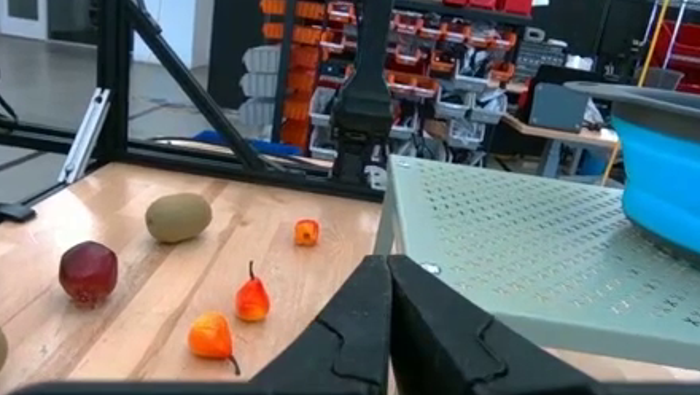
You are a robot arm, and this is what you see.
Can you tell if the surface at (40, 289) is more than 3 ft away from the camera? Write 1 for yes and 0 for no. Answer: 0
Can you tell if the surface at (439, 120) is more than 4 ft away from the camera? Write 1 for yes and 0 for no. Answer: 1
Can you tell if the surface at (256, 64) is more than 6 ft away from the camera? Write 1 for yes and 0 for no. Answer: 1
